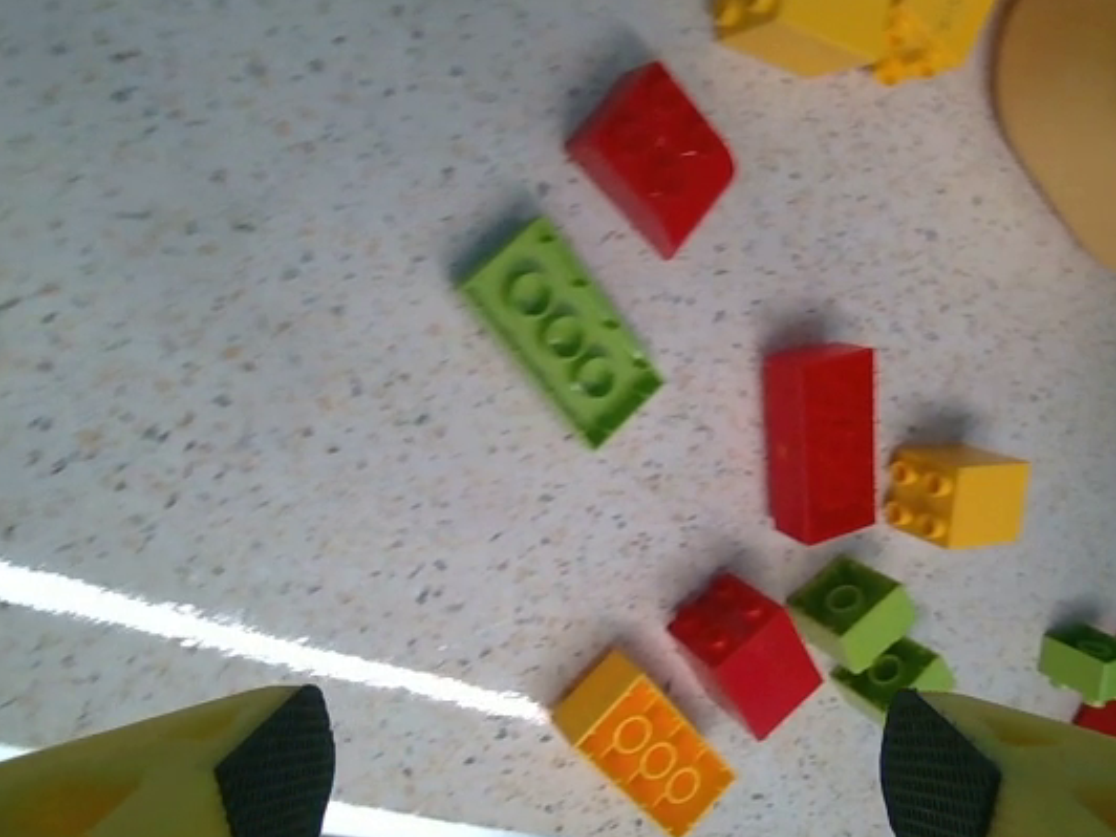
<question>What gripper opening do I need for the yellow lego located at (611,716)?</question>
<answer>Around 3.0 cm</answer>
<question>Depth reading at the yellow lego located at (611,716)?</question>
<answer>Around 25.6 cm</answer>
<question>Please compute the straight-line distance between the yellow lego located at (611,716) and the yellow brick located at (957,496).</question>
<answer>Around 14.6 cm</answer>
